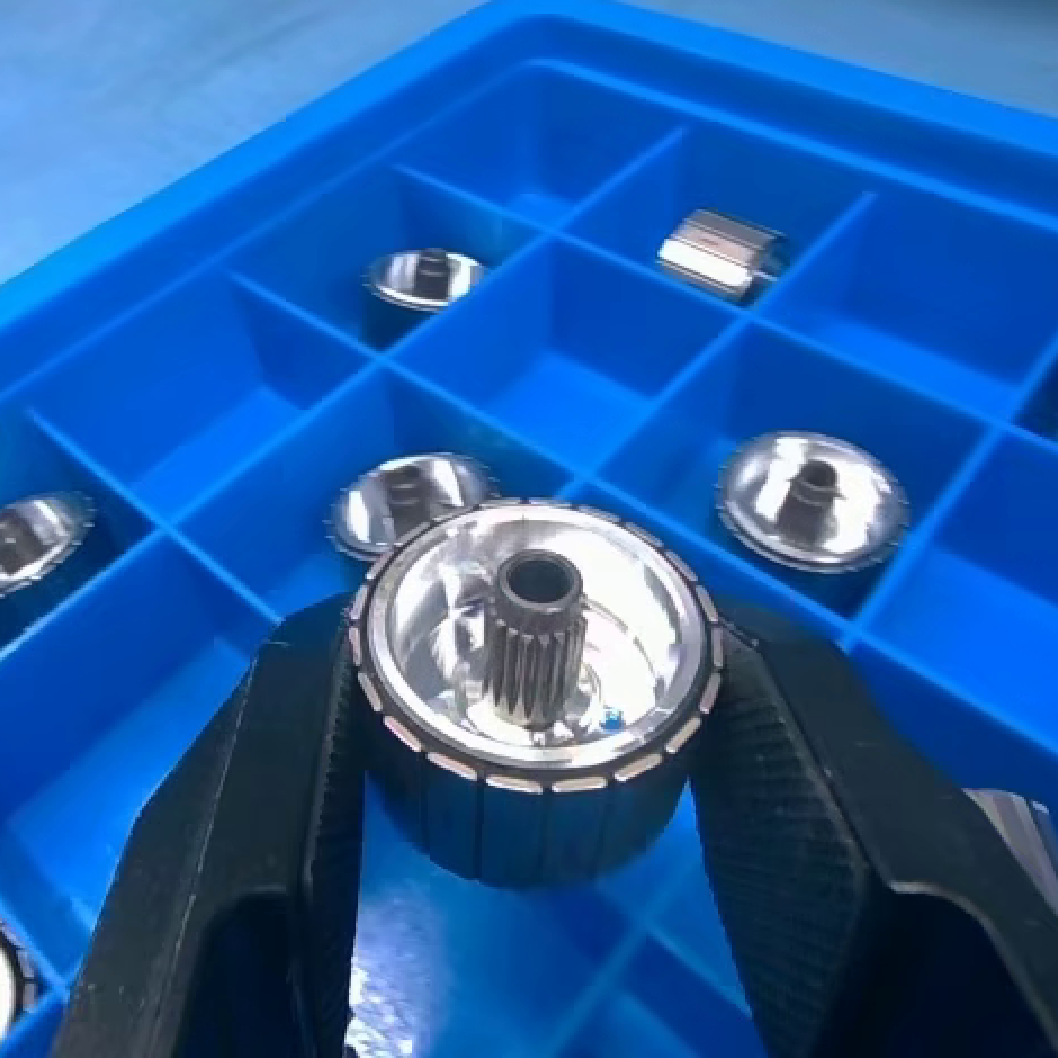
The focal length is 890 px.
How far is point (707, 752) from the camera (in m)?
0.09
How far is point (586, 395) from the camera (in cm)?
20.9
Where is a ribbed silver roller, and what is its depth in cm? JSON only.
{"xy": [536, 651], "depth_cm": 7.7}
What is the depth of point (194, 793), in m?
0.07
